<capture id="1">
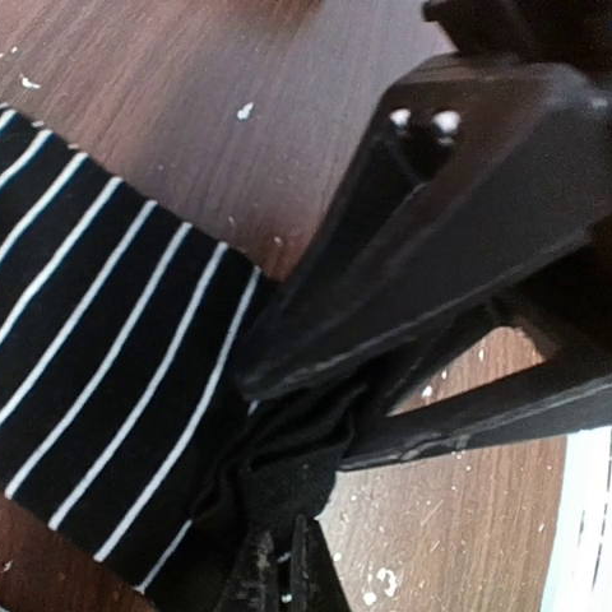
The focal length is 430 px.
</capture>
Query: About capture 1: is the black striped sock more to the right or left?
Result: Left
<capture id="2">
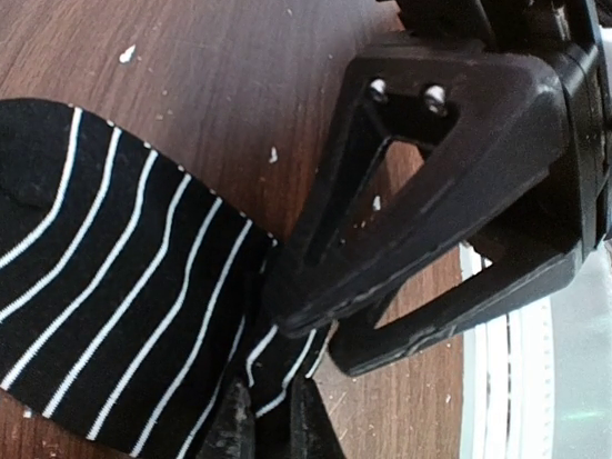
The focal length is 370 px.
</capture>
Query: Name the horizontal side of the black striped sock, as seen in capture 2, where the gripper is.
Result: Right
